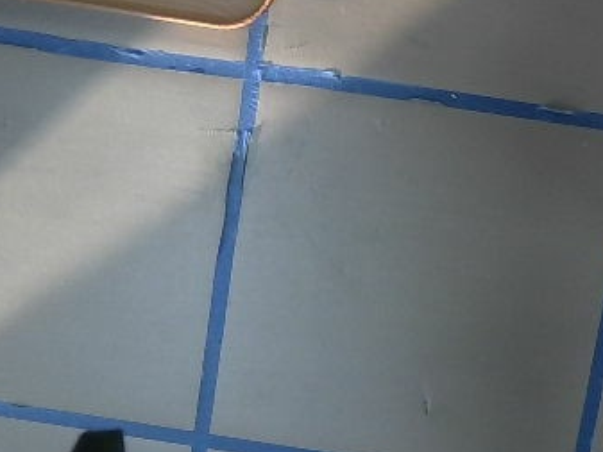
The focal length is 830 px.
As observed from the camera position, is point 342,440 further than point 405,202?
Yes

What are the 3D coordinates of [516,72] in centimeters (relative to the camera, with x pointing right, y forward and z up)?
(12.9, 49.0, 9.2)

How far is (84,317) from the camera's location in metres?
0.532

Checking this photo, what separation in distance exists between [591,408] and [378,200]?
7.44 inches

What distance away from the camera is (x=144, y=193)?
513mm

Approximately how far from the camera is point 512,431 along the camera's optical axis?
0.537 meters

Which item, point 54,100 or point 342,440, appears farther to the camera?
point 342,440

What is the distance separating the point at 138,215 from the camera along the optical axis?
51.6 cm

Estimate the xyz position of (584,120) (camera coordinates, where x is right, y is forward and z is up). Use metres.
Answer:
(0.171, 0.495, 0.064)

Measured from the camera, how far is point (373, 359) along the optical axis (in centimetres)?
53.1

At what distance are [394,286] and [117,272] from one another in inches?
6.83

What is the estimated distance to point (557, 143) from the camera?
498mm

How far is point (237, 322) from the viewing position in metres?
0.529

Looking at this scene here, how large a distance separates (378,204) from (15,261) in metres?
0.230

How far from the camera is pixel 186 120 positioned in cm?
50.3

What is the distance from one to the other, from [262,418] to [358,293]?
102mm

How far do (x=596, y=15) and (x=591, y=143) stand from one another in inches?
3.04

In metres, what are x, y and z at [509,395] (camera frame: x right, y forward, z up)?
(0.131, 0.532, -0.106)

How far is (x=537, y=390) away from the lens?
531mm

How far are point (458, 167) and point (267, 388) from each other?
0.606 ft
